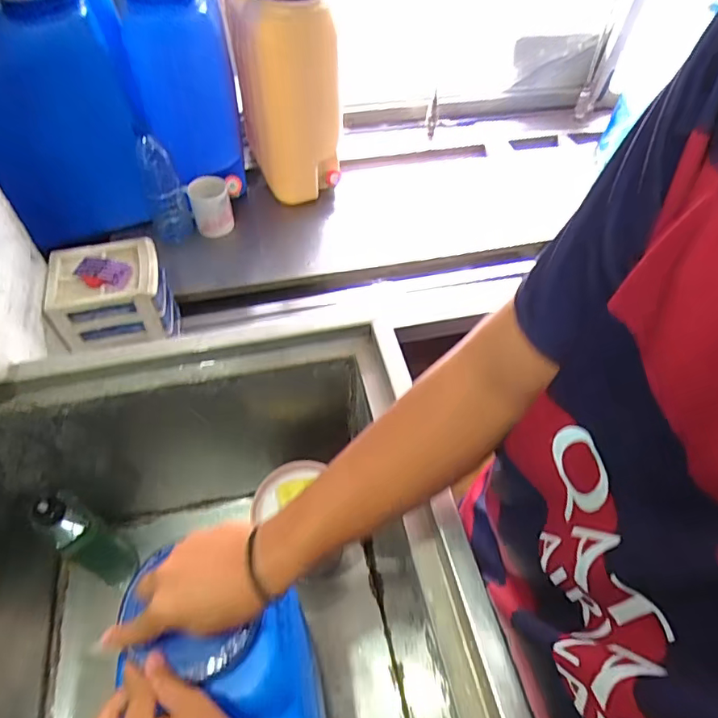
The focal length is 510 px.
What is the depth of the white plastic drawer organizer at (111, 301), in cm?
85.2
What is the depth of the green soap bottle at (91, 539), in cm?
75.1
